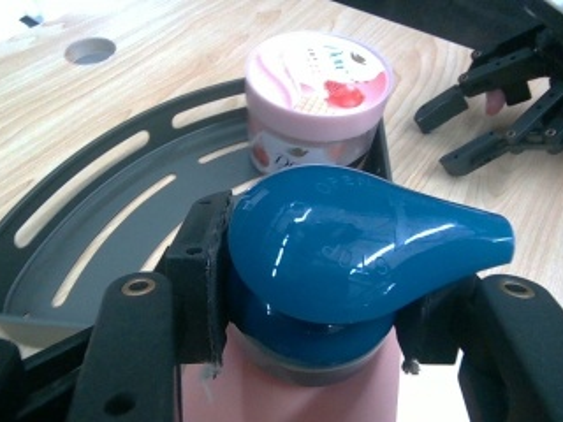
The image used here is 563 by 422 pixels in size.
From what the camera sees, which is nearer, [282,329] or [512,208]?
[282,329]

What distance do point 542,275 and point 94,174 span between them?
1.019ft

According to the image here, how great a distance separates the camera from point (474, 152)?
0.271m

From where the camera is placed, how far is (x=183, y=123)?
1.015ft

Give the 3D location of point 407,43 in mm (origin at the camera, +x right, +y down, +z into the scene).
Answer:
(136, -182, 416)

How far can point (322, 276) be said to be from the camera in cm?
7.4

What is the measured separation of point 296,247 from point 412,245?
0.023m

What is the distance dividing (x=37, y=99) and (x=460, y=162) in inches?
13.89

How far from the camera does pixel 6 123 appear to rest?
0.307 metres

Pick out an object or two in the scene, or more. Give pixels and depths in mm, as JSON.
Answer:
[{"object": "pump bottle", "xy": [310, 387], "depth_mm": 94}, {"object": "dark slotted corner tray", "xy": [81, 238], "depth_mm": 246}, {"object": "pink-lidded jar", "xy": [319, 97], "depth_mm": 233}]

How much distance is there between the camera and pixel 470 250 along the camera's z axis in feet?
0.250

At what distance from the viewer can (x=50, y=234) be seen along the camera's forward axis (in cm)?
24.4

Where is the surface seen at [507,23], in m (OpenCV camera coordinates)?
(0.609, -0.506, 1.043)

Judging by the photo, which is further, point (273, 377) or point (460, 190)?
point (460, 190)

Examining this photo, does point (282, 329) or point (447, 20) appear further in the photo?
point (447, 20)

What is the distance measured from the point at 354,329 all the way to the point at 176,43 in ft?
1.281

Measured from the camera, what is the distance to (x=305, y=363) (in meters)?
0.083

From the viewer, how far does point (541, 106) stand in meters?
0.256
